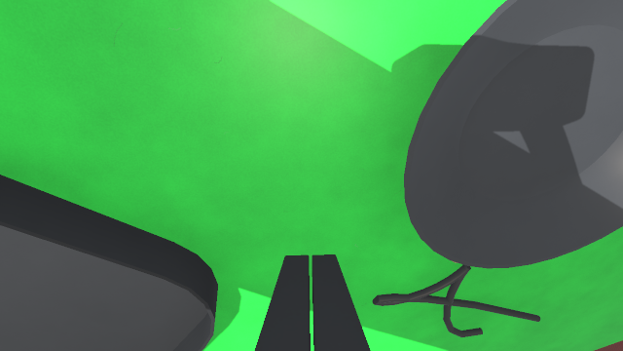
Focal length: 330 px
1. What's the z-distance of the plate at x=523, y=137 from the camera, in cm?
Around 18.5 centimetres.
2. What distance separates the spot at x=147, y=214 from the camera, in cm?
Its depth is about 18.0 centimetres.
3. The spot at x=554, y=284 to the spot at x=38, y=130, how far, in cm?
Straight line: 37.3 centimetres.
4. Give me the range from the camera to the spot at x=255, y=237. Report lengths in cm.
Somewhere near 20.1 centimetres.
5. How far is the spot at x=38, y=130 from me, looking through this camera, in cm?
The camera is 14.6 centimetres from the spot at x=38, y=130.
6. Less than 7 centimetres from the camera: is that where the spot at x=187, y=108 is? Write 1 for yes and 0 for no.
0
